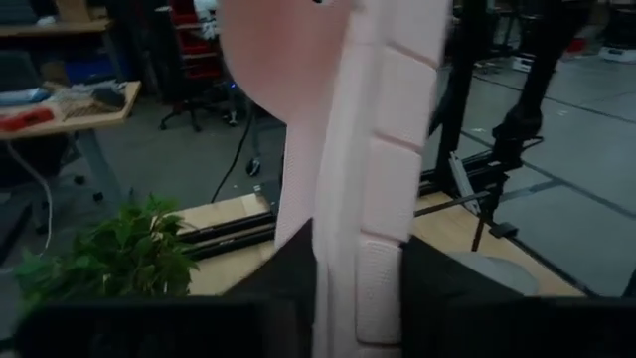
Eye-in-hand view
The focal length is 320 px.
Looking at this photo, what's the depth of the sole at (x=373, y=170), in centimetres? 8.4 cm
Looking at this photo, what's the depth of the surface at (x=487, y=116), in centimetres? 358.3 cm
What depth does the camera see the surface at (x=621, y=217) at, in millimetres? 2050 mm
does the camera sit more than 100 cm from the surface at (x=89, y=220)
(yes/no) Yes
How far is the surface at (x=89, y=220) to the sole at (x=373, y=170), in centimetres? 258.4 cm
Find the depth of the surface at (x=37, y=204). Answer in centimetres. 222.2 cm
